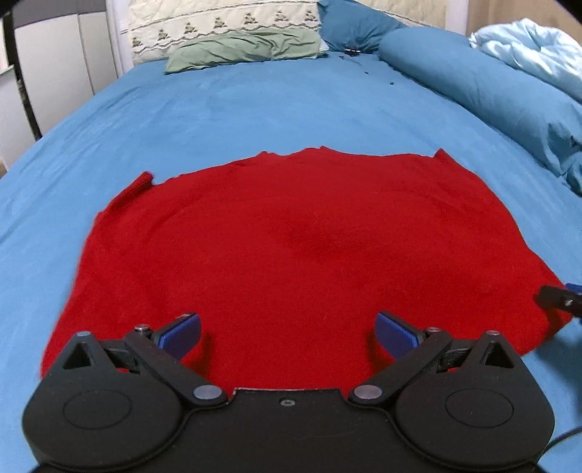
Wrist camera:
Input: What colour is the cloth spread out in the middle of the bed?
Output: It is red.
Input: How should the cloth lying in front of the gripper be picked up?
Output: Pinch an edge and lift gently.
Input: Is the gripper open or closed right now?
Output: The gripper is open.
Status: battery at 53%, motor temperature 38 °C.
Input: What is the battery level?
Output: The battery is at 53%.
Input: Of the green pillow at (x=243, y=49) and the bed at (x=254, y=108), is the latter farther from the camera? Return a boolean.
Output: false
